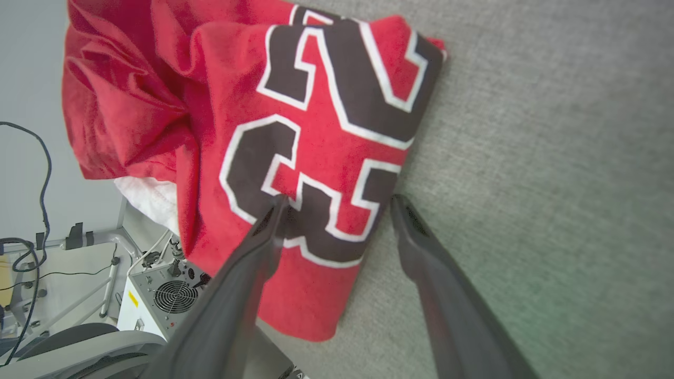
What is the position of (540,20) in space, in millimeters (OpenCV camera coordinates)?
(64, -51, 77)

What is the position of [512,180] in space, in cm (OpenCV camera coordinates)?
(5.9, -0.2, 8.5)

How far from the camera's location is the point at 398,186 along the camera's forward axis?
4.19 inches

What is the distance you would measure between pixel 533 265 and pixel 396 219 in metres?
0.047

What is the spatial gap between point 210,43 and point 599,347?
179 millimetres

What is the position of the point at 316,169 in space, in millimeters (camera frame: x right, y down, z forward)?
(-7, -6, 96)

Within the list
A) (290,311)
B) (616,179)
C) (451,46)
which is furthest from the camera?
(290,311)

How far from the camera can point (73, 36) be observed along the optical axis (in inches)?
5.20

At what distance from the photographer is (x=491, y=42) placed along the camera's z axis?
0.085 meters

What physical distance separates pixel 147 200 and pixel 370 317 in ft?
0.552

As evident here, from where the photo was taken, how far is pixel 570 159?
0.076 m

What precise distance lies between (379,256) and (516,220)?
5.4cm

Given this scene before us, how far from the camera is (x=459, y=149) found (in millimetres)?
92

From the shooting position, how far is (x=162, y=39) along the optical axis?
0.416ft

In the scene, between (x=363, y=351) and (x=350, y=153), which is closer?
(x=350, y=153)

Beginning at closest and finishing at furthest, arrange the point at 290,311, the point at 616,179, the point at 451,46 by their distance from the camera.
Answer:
the point at 616,179 < the point at 451,46 < the point at 290,311

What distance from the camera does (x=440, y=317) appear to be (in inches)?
2.58

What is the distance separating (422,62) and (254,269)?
0.081 meters

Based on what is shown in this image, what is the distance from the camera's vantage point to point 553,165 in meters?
0.079

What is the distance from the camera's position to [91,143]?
0.511 feet

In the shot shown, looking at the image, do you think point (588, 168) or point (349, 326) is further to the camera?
point (349, 326)

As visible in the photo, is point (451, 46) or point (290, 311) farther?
point (290, 311)

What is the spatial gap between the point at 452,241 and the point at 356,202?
0.040m
